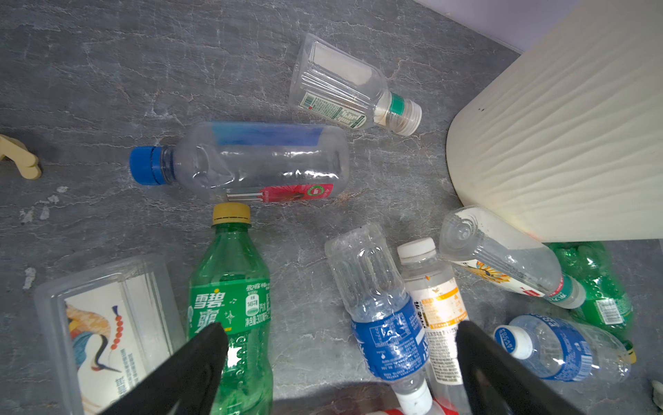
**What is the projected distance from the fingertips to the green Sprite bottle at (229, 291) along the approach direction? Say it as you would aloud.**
six centimetres

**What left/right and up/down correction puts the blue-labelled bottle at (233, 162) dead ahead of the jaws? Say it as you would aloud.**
left by eight centimetres, then up by three centimetres

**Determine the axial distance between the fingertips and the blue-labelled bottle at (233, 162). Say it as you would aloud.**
twelve centimetres

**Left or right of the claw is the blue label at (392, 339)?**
right

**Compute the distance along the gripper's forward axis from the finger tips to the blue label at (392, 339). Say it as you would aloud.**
seven centimetres

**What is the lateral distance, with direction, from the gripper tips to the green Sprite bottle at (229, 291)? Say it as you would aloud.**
left by eight centimetres

